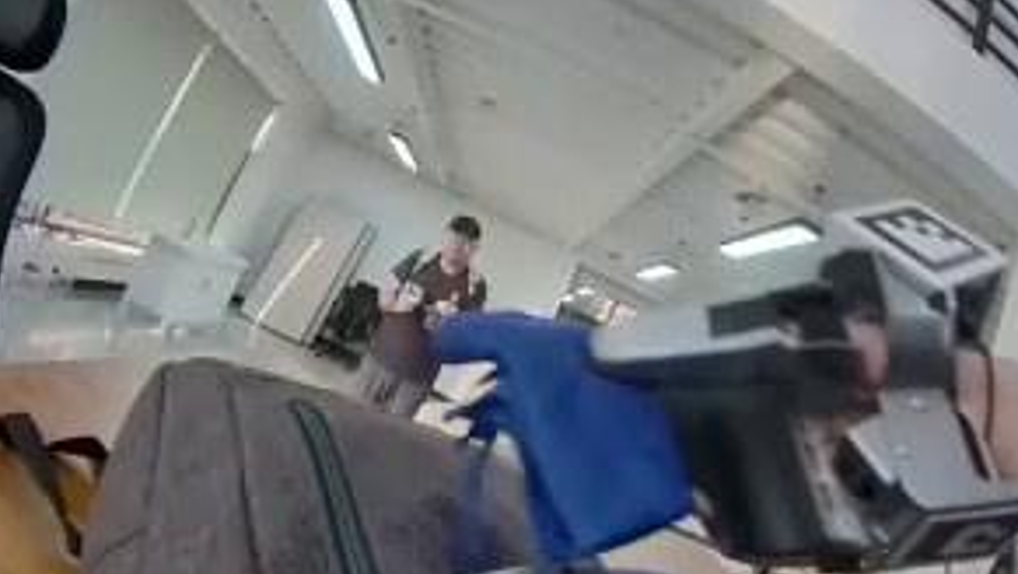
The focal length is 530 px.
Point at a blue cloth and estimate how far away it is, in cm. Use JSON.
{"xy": [603, 470], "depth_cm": 19.7}
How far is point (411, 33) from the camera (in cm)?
325.5
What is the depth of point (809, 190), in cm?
321.2
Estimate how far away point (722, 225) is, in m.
4.18
